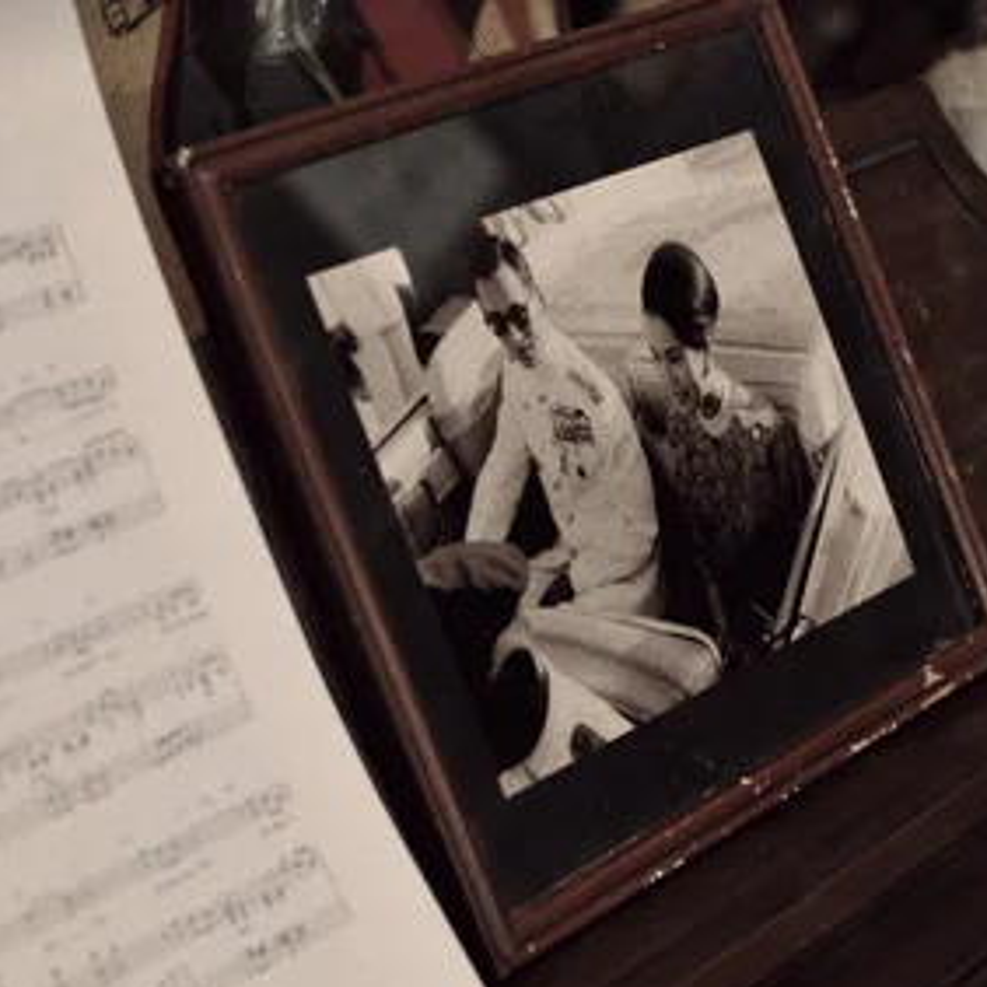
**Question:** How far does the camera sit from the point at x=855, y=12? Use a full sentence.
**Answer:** Along the camera's viewing axis, the point at x=855, y=12 is 112.6 centimetres out.

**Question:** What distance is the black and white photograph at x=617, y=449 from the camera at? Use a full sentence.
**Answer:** The depth of the black and white photograph at x=617, y=449 is 87.7 centimetres.

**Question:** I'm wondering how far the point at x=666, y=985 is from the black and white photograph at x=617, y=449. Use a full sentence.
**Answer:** The vector from the black and white photograph at x=617, y=449 to the point at x=666, y=985 has a length of 15.6 centimetres.

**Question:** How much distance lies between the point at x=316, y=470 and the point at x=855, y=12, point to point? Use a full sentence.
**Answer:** The point at x=855, y=12 lies at a distance from the point at x=316, y=470 of about 40.9 centimetres.

